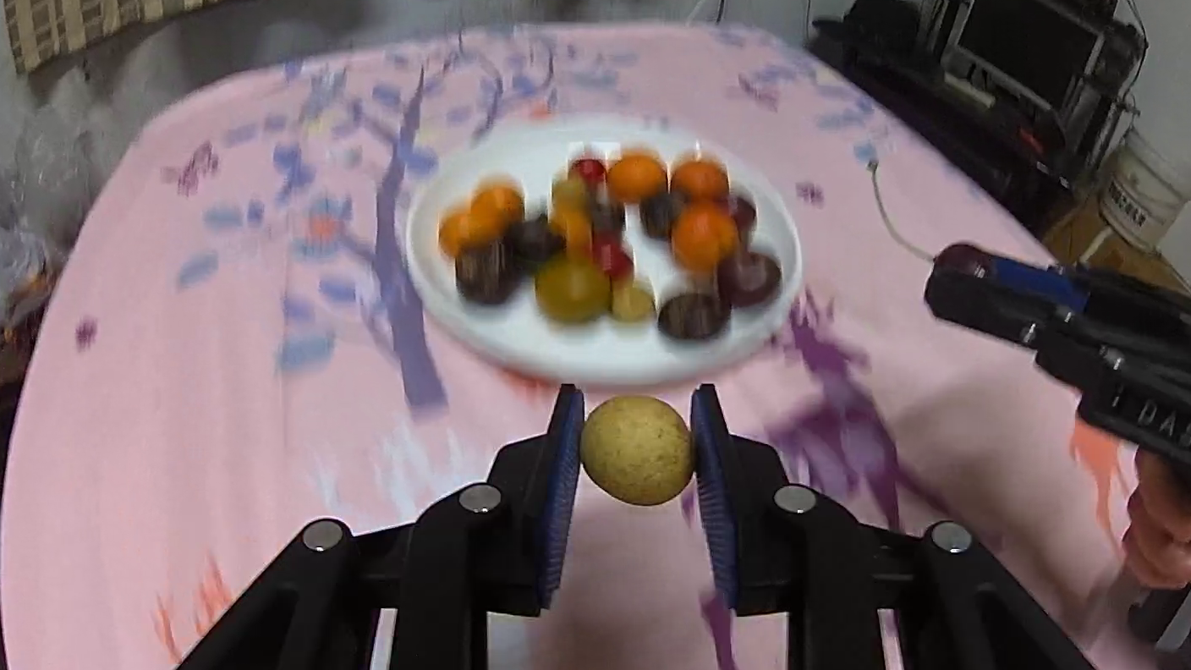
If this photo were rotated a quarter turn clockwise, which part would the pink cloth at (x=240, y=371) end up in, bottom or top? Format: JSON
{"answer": "top"}
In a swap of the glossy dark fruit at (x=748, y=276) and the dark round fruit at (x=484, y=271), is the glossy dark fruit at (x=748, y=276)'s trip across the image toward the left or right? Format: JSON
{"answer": "left"}
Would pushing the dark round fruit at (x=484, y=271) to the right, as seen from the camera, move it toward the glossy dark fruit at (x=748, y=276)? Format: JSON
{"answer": "yes"}
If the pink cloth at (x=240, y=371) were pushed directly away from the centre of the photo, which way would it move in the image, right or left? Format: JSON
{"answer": "left"}
